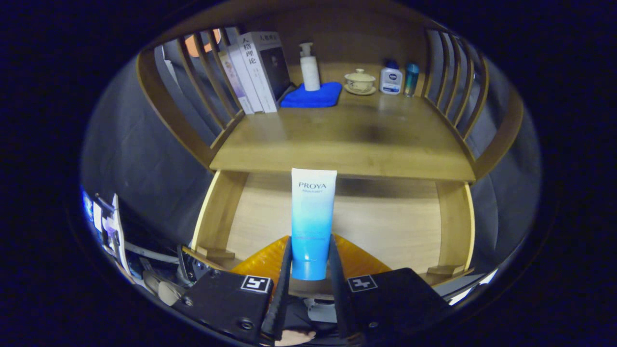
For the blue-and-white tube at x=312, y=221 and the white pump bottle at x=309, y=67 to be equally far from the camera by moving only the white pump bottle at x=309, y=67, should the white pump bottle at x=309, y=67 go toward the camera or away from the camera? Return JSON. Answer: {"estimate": "toward the camera"}
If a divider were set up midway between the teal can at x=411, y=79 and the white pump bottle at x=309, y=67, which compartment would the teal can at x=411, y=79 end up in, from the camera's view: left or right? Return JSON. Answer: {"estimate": "right"}
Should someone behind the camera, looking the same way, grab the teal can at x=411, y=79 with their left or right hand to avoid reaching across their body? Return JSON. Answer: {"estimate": "right"}
